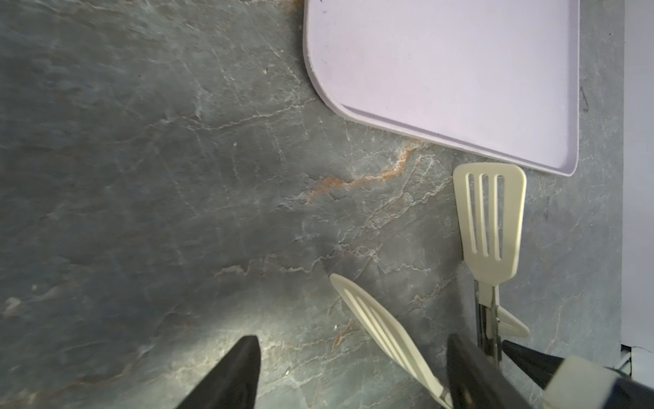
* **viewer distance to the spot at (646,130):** 45.7 centimetres
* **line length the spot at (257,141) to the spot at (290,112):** 2.4 centimetres
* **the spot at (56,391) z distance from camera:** 10.7 centimetres
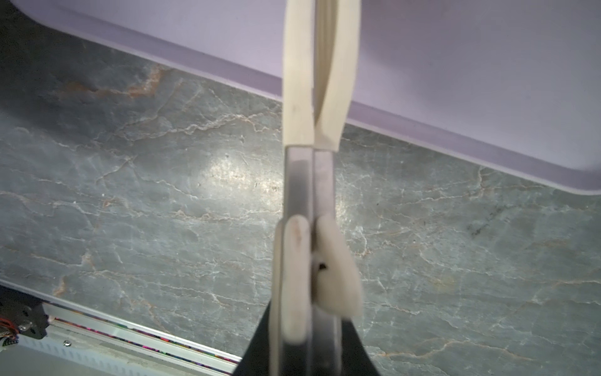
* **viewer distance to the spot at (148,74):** 13.8 centimetres
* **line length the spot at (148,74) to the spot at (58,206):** 16.2 centimetres
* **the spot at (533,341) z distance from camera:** 18.9 centimetres
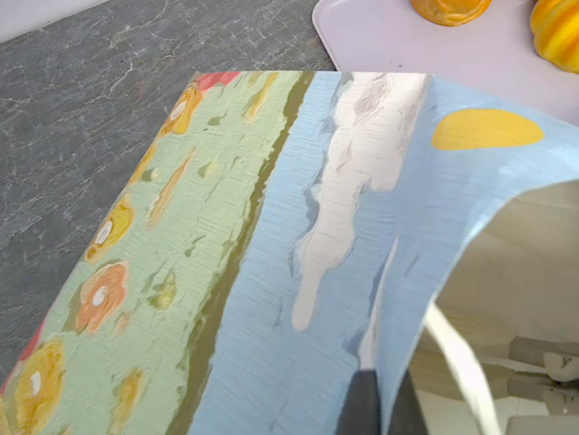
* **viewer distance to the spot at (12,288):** 43.1 centimetres
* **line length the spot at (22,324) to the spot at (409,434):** 41.4 centimetres
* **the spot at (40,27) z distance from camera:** 56.8 centimetres
